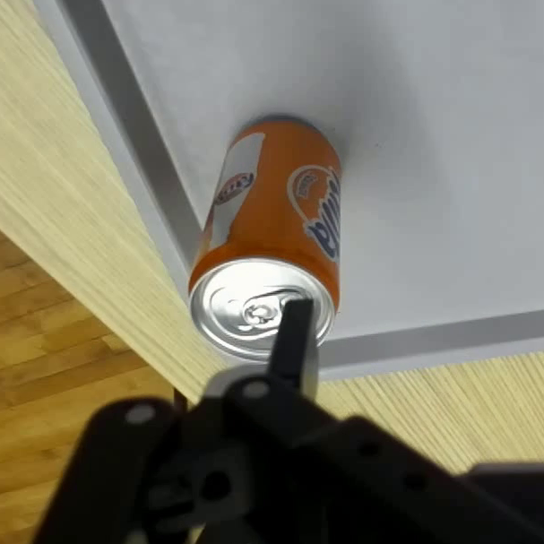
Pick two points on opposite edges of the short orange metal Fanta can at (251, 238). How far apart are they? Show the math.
Actual size ≈ 5.4 cm
Endpoints: (202, 238), (340, 239)
Size in the image = √((340 - 202)² + (239 - 238)²) = 138 px
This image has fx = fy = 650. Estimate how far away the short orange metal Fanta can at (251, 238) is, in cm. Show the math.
Distance from the camera = focal length · actual size / size in the image = 650 · 5.4 / 138 = 25.4 cm
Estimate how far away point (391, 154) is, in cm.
32.1
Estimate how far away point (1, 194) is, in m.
0.332
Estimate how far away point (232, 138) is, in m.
0.314
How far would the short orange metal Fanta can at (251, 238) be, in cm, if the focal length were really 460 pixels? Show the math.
Distance from the camera = focal length · actual size / size in the image = 460 · 5.4 / 138 = 18.0 cm
